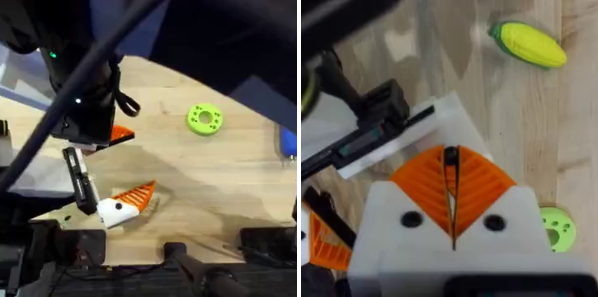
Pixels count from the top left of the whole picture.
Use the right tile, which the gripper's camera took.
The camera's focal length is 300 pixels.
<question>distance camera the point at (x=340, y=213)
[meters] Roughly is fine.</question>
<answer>0.44 m</answer>
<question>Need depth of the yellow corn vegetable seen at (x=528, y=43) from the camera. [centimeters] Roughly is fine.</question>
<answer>31 cm</answer>
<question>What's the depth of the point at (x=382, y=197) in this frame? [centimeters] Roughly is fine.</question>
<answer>15 cm</answer>
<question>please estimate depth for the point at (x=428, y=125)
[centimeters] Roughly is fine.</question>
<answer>18 cm</answer>
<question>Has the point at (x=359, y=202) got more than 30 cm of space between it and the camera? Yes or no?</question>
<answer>yes</answer>
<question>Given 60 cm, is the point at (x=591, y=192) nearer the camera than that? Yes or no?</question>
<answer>yes</answer>
